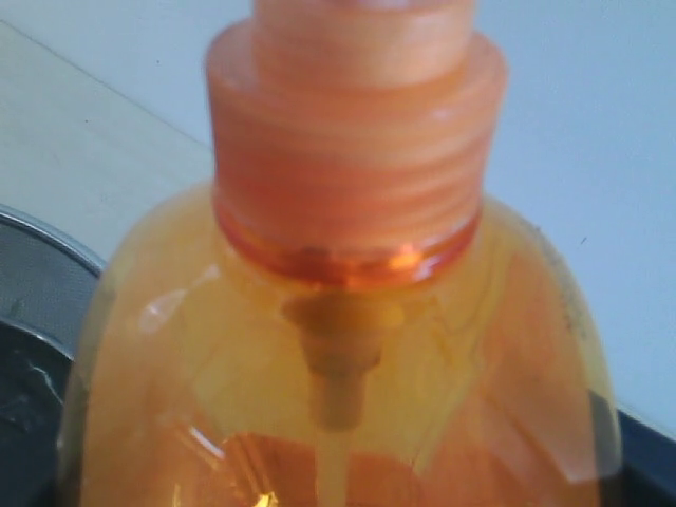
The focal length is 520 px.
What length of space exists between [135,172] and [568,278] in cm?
31.6

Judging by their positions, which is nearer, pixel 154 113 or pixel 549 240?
pixel 549 240

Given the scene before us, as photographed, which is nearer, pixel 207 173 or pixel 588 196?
pixel 588 196

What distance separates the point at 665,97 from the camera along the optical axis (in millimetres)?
292

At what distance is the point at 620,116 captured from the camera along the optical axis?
306 millimetres

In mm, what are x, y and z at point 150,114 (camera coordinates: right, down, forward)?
(-156, -98, 437)

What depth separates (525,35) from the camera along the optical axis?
30.7 cm

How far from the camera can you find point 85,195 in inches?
13.46

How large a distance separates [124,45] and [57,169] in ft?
0.466

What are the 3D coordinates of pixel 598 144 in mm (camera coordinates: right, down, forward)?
(159, -53, 319)

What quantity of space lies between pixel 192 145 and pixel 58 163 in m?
0.105

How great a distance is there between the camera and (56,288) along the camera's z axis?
204mm

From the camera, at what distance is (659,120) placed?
0.299 metres

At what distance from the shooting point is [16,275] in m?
0.204

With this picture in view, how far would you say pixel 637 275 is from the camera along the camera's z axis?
0.345 m
